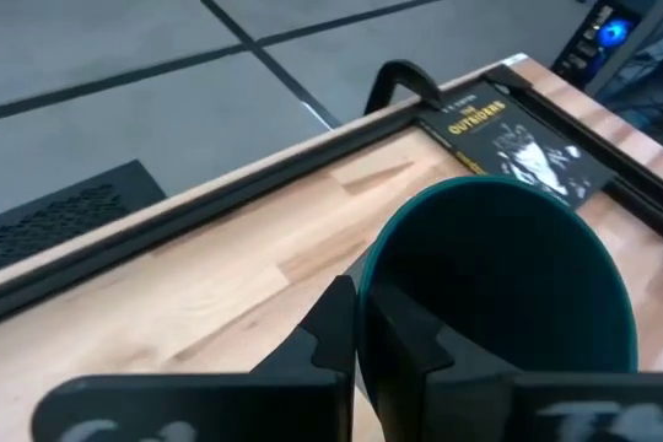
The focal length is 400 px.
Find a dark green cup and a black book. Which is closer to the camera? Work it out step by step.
Dark green cup: pixel (485, 249), depth ≈ 14.3 cm
Black book: pixel (496, 139), depth ≈ 50.6 cm
Comparison: 14.3 < 50.6
Answer: dark green cup
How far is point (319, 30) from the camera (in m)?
2.244
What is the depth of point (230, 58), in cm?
194.4
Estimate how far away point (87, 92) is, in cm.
163.5
